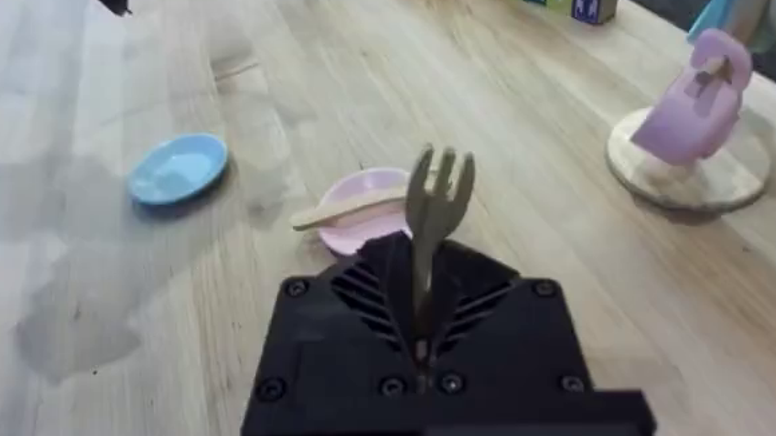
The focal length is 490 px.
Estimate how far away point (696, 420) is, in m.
0.23
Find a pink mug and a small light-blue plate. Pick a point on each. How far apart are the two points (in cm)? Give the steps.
Pink mug: pixel (683, 133), depth ≈ 25.6 cm
Small light-blue plate: pixel (183, 165), depth ≈ 39.9 cm
Offset across the image ≈ 33.0 cm
Depth offset = 39.9 - 25.6 = 14.3 cm
Distance = √(offset across the image² + depth offset²) = √(33.0² + 14.3²) = 36.0 cm
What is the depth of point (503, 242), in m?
0.31
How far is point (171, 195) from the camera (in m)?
0.37
